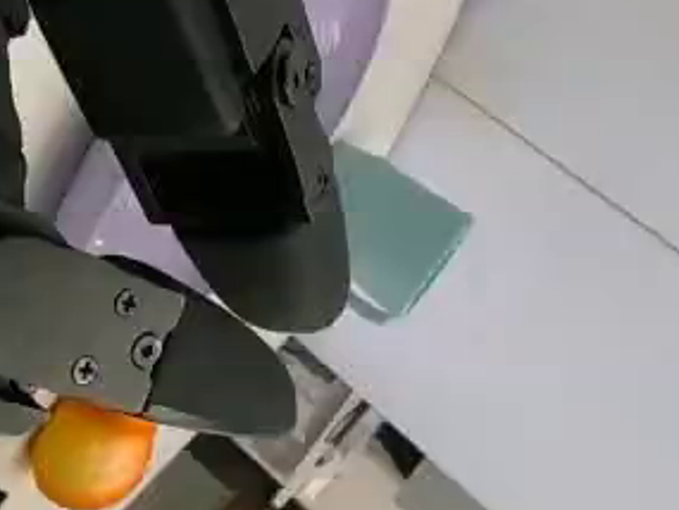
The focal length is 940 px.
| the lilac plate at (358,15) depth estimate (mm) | 403 |
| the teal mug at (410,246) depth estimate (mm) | 589 |
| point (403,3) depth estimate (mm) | 548 |
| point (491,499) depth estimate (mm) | 953 |
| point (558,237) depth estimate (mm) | 742 |
